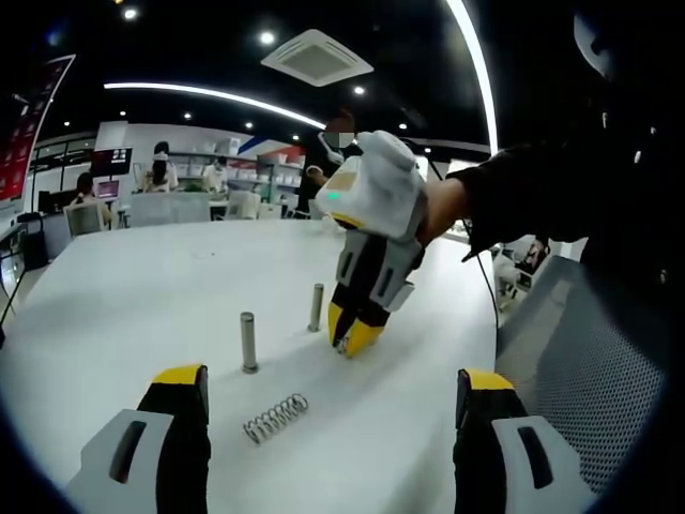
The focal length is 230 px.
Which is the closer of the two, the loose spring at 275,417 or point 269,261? The closer one is the loose spring at 275,417.
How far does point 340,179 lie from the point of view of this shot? Point 340,179 sits about 16.2 centimeters away.
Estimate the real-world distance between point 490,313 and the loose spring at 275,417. Around 42.6 centimeters.
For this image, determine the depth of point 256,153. The camera is 420.7 centimeters from point 256,153.
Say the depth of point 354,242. About 22.9 centimeters from the camera.
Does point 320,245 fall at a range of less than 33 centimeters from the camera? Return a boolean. false
